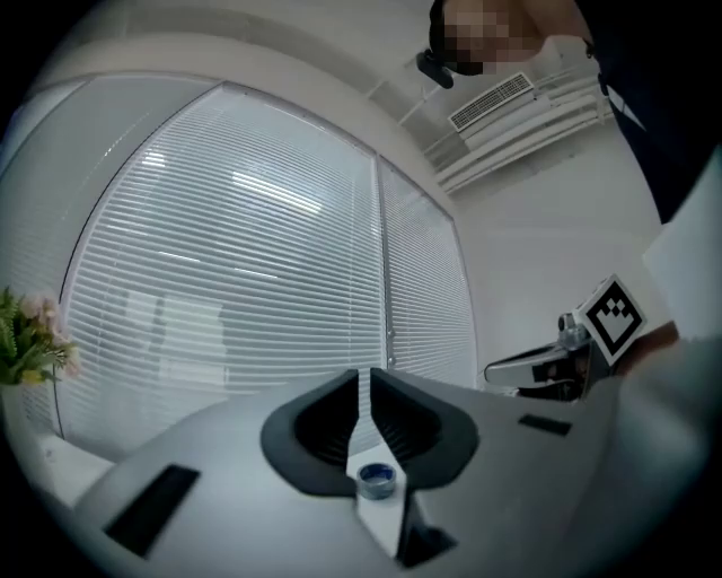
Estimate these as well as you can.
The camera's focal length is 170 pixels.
- camera-nearest of the point at (368, 290) and the point at (385, 142): the point at (368, 290)
- additional distance the point at (480, 196) beyond the point at (276, 242): 1049 mm
- depth order the point at (499, 295) vs the point at (402, 317) - farther: the point at (499, 295)
- depth reading for the point at (228, 161): 390 mm
- the point at (276, 242) / the point at (402, 317) distance: 556 mm
